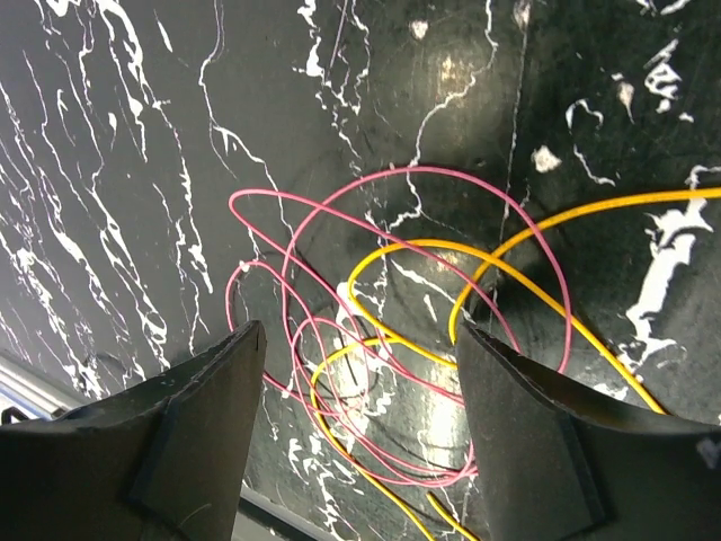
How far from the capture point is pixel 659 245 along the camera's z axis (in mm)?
113

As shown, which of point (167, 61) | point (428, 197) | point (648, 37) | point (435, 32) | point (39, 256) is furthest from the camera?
point (39, 256)

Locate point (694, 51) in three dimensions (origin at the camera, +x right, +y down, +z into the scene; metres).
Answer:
(0.070, -0.048, 0.093)

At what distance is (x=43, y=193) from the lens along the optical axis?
268 mm

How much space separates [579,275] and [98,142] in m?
0.222

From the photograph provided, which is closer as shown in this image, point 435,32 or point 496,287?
point 435,32

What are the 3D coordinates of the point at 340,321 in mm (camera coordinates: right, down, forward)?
(-10, 20, 188)

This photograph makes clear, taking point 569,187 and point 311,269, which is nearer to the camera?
point 569,187

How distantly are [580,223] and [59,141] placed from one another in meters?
0.255

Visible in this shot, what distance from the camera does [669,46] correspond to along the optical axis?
9.5cm

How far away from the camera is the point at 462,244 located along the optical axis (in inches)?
5.54

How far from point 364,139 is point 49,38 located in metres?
0.165

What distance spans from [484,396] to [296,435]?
0.164m

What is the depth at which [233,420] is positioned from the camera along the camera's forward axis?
112 mm

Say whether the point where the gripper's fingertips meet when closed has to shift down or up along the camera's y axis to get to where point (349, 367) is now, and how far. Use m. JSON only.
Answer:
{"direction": "down", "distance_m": 0.022}

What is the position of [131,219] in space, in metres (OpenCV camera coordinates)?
(-0.124, -0.030, 0.232)

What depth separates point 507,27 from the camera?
108mm

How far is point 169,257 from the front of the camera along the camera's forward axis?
0.755ft

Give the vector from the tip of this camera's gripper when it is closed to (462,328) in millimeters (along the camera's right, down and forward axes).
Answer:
(33, -2, -8)

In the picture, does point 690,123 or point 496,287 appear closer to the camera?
point 690,123

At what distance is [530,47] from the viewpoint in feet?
0.353

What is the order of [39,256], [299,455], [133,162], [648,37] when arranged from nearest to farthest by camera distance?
[648,37] < [133,162] < [299,455] < [39,256]

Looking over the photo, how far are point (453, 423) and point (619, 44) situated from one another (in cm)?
14.2

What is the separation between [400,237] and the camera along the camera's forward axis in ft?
0.501

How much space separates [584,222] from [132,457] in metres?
0.117

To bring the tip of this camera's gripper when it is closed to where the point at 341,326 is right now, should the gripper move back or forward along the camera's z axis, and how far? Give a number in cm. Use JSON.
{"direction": "forward", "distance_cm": 3.9}

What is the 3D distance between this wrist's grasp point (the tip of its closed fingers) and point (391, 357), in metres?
0.037
